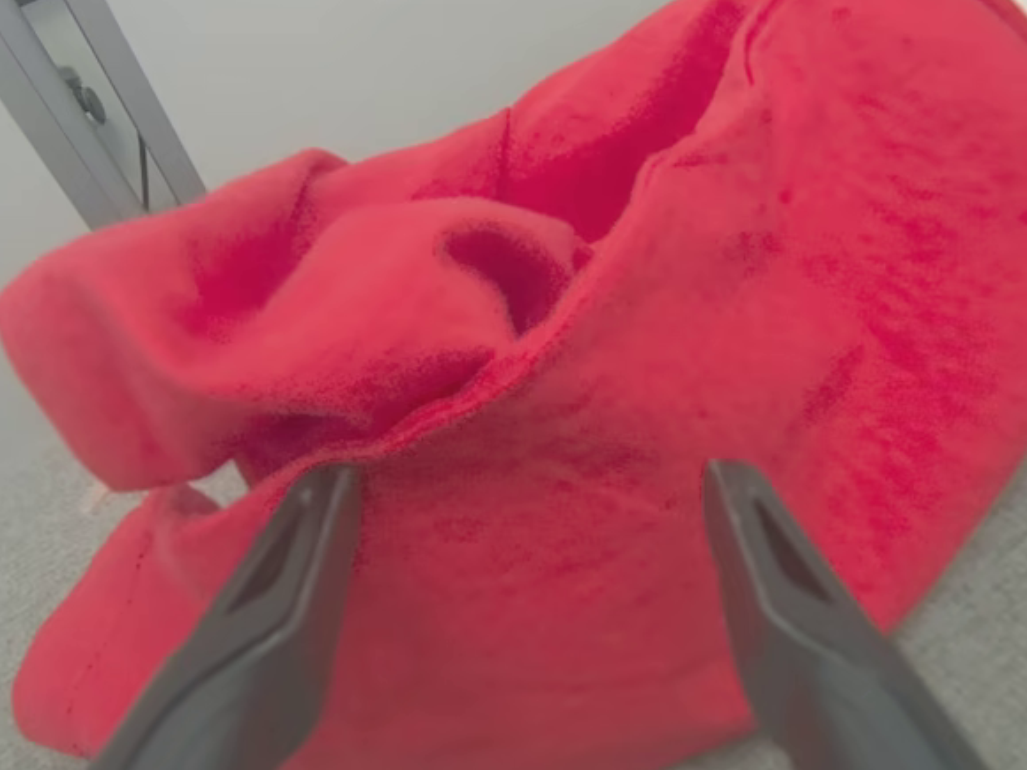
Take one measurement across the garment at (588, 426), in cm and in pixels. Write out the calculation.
Real size ≈ 12.9 cm
Endpoints: (459, 131), (725, 741)
Apparent size = √((725 - 459)² + (741 - 131)²) = 665 px
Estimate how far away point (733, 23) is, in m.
0.179
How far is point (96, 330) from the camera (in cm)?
10.6
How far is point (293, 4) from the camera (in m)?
0.511
